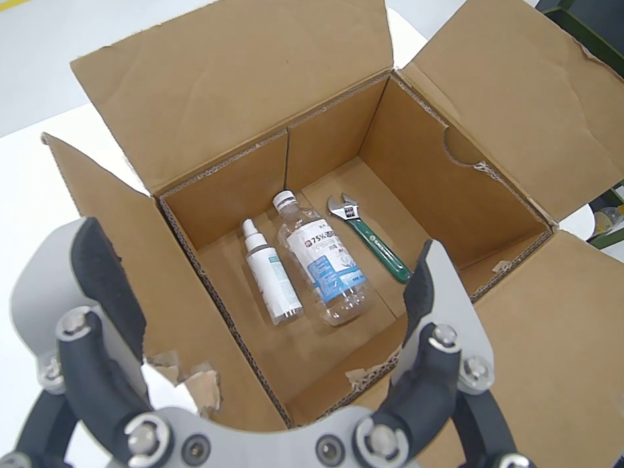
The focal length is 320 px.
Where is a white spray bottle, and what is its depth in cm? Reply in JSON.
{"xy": [270, 278], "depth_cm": 34.9}
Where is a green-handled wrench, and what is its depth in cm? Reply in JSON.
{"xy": [379, 247], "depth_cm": 38.5}
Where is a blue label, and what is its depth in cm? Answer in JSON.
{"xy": [325, 264], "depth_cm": 34.3}
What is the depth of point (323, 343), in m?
0.353
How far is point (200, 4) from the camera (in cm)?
165.4
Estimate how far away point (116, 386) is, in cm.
6.9
